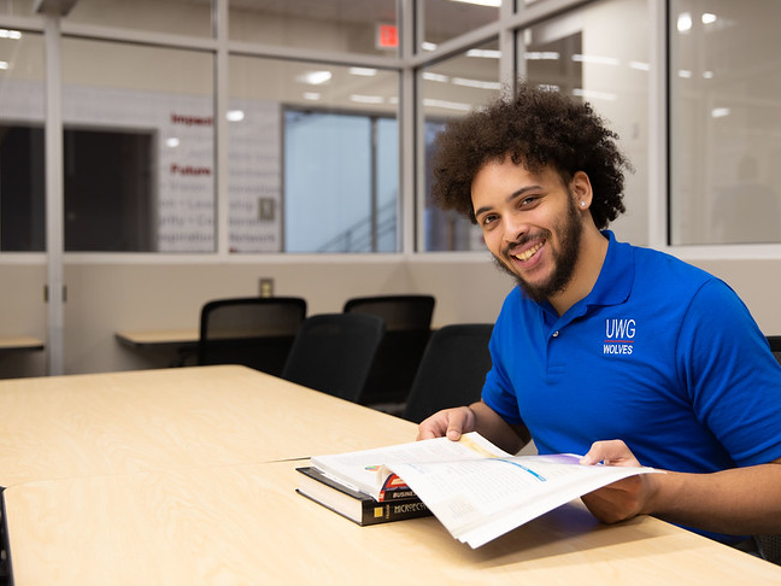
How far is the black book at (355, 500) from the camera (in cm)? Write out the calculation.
Edges: (298, 475), (431, 514)
True size ~ 19.2 cm
Size in the image = sqrt((431 - 298)**2 + (514 - 475)**2) = 139 px
Focal length ~ 850 px
Distance = focal length * true size / size in the image = 850 * 19.2 / 139 = 117.4 cm
